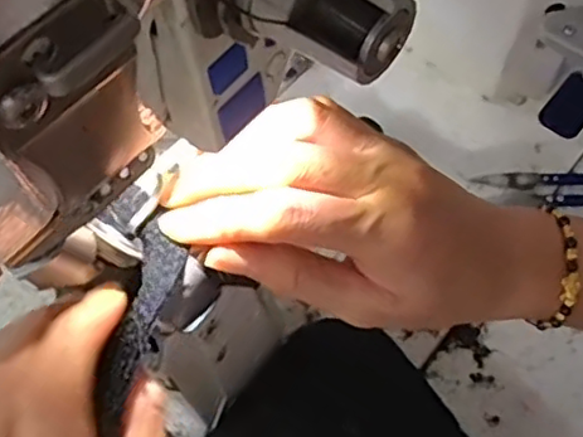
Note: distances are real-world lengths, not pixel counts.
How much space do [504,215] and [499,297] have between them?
3.3 centimetres

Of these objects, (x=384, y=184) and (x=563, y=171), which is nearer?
(x=384, y=184)

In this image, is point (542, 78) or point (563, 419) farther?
point (542, 78)

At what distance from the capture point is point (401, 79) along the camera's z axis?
47.8cm

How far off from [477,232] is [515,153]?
0.203 m

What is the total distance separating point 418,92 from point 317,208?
26.4cm

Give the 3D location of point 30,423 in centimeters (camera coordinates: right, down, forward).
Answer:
(-6.8, 5.3, 20.5)

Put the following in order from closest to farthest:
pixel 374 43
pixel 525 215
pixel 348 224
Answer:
pixel 374 43
pixel 348 224
pixel 525 215

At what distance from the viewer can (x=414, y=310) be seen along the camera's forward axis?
26.7 centimetres

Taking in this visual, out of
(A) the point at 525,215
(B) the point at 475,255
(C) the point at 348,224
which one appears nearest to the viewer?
(C) the point at 348,224

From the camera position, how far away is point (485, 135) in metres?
0.463

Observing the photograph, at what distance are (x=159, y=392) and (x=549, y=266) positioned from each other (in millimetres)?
157

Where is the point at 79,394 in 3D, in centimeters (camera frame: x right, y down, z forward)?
(-5.7, 4.8, 21.2)

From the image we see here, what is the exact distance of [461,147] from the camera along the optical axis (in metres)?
0.461

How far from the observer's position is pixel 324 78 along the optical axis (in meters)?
0.476

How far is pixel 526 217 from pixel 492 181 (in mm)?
154

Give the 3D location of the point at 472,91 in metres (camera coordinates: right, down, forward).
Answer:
(0.118, -0.083, 0.473)

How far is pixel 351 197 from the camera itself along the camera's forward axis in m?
0.247

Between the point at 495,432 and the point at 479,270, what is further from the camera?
the point at 495,432

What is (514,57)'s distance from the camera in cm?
43.7

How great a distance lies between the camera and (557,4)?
0.398 metres

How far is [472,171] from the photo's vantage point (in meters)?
0.454

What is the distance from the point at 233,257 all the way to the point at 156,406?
5.4cm
